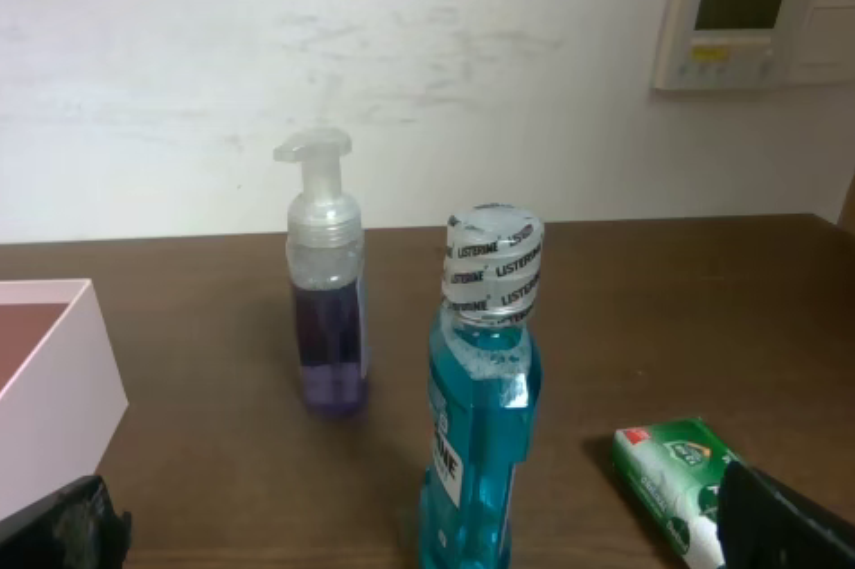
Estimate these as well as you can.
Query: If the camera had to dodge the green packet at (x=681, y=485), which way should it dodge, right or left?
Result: Left.
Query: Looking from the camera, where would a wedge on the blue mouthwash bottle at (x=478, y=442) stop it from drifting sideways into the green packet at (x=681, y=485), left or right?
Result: Right.
